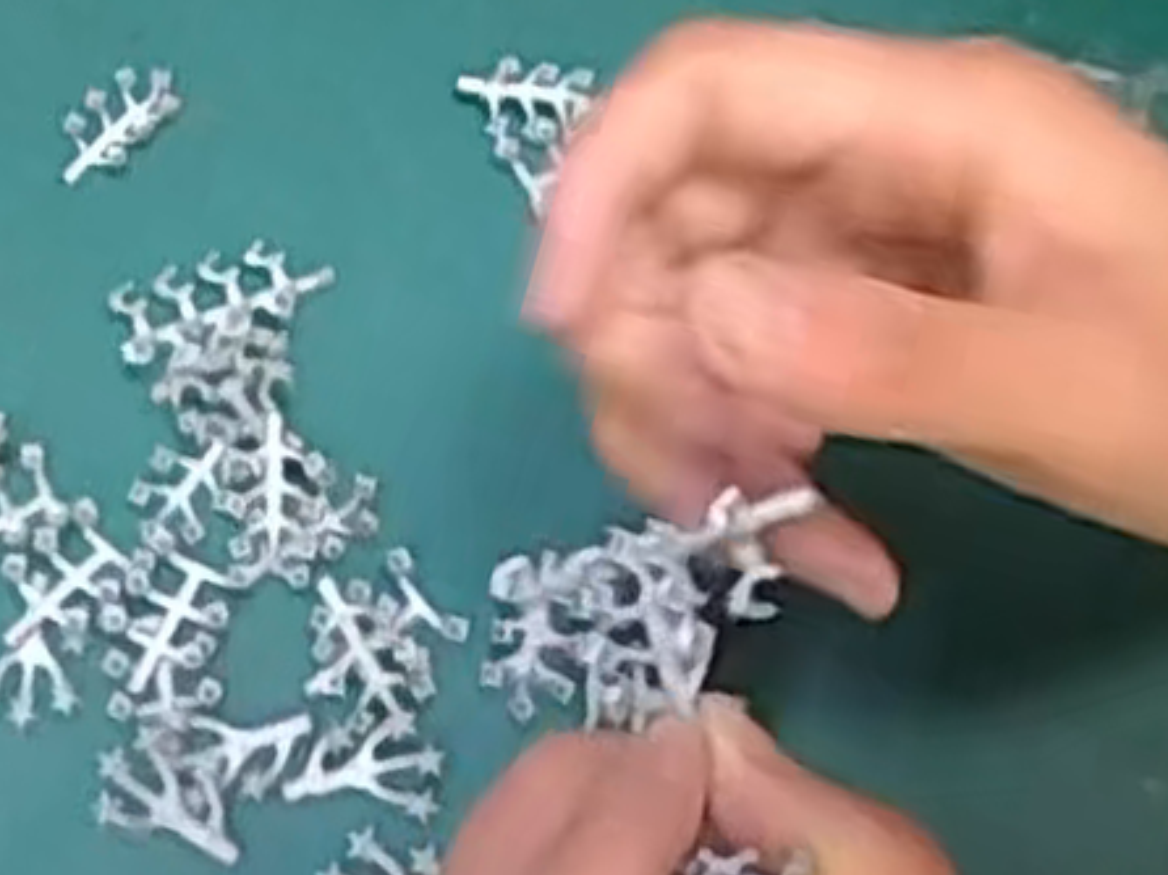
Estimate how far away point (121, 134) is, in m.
0.395
